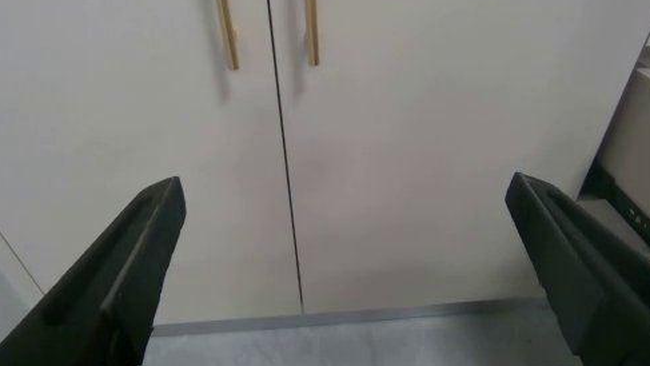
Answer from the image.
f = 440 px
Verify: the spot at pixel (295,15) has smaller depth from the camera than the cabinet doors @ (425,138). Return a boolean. true
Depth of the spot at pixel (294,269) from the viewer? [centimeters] Maybe 71.8cm.
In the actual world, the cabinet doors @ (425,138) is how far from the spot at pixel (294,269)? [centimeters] Somewhere around 30.6cm.
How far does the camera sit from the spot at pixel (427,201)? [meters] Roughly 0.641m.
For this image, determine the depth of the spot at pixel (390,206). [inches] Close to 25.3in.
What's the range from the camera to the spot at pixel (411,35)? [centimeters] It's about 49.6cm away.
